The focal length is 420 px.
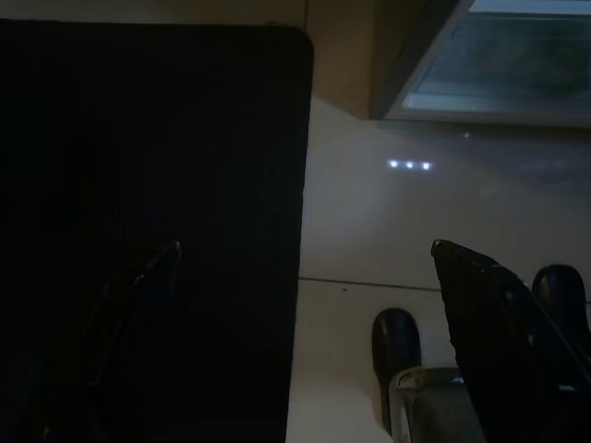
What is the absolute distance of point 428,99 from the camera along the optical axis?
564mm

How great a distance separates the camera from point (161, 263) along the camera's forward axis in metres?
0.095

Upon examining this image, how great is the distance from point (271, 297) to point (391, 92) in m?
0.343

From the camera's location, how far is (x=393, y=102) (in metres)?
0.546

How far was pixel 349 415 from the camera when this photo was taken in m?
0.637

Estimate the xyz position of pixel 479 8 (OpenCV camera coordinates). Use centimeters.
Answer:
(15.0, -17.4, 34.3)

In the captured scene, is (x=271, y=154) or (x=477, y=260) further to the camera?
(x=271, y=154)

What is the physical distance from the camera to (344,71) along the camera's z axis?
65.7 centimetres

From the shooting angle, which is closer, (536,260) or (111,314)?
(111,314)

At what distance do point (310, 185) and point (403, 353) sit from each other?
0.284 m

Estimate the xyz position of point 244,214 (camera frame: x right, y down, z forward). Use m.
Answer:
(-0.080, -0.011, 0.656)

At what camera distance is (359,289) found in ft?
2.117

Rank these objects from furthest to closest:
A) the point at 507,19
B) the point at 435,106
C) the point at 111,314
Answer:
the point at 435,106 > the point at 507,19 > the point at 111,314

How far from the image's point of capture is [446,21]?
328 millimetres

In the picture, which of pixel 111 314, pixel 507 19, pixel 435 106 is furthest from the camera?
pixel 435 106

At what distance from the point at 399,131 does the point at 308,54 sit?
0.613 ft

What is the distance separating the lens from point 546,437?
0.070 m

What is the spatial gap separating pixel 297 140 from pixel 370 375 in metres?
0.378

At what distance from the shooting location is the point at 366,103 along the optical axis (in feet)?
2.151

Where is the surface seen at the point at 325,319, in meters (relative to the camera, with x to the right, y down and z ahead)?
(0.045, 0.150, 0.645)

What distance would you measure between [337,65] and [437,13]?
0.344 meters

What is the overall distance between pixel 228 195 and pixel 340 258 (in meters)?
0.200
